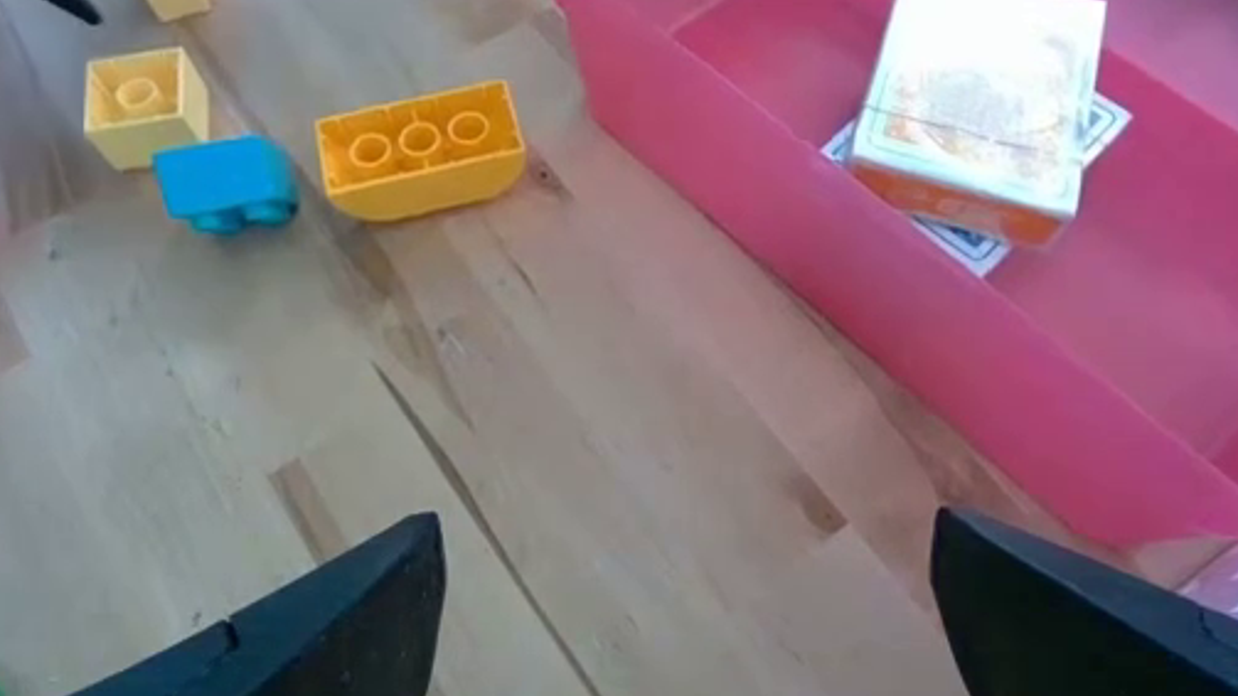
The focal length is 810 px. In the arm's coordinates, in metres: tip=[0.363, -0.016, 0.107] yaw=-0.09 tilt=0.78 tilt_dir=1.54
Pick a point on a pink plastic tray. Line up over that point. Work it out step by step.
Pink plastic tray: pixel (1172, 365)
Spot straight below the gripper: (695, 668)
Offset right in the image ≈ 0.153 m
Offset up in the image ≈ 0.092 m
Image right, in the arm's axes = (cos(yaw), sin(yaw)) = (cos(-0.09), sin(-0.09)) = (0.996, -0.090)
Image up, in the arm's axes = (-sin(yaw), cos(yaw)) = (0.090, 0.996)
Move = offset right × image right + offset up × image up = 0.153 × (0.996, -0.090) + 0.092 × (0.090, 0.996) = (0.161, 0.078) m
Target = tip + move = (0.363, -0.016) + (0.161, 0.078) = (0.524, 0.062) m
Length of the move = √(0.161² + 0.078²) = 0.179 m
Lined up before the move (within 0.02 m)? 0.179 ≥ 0.02, so no
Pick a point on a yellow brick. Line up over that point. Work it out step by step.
Yellow brick: pixel (146, 102)
Spot straight below the gripper: (695, 668)
Offset right in the image ≈ -0.177 m
Offset up in the image ≈ 0.179 m
Image right, in the arm's axes = (cos(yaw), sin(yaw)) = (cos(-0.09), sin(-0.09)) = (0.996, -0.090)
Image up, in the arm's axes = (-sin(yaw), cos(yaw)) = (0.090, 0.996)
Move = offset right × image right + offset up × image up = -0.177 × (0.996, -0.090) + 0.179 × (0.090, 0.996) = (-0.160, 0.194) m
Target = tip + move = (0.363, -0.016) + (-0.160, 0.194) = (0.203, 0.178) m
Length of the move = √((-0.160)² + 0.194²) = 0.251 m
Lined up before the move (within 0.02 m)? 0.251 ≥ 0.02, so no
